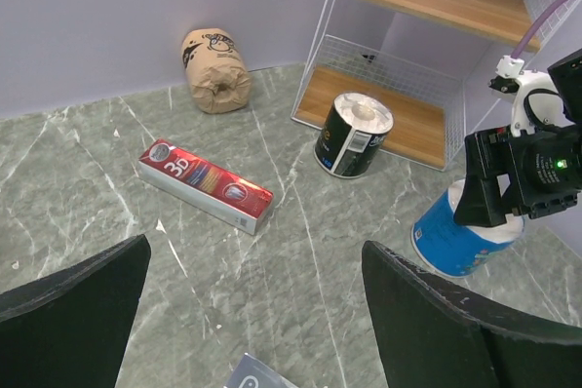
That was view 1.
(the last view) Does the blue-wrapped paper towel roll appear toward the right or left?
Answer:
right
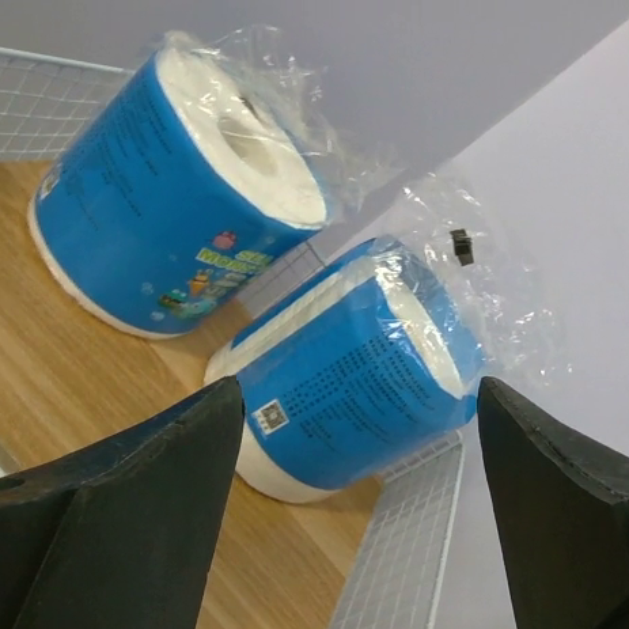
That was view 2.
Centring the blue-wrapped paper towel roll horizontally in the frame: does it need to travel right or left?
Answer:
right
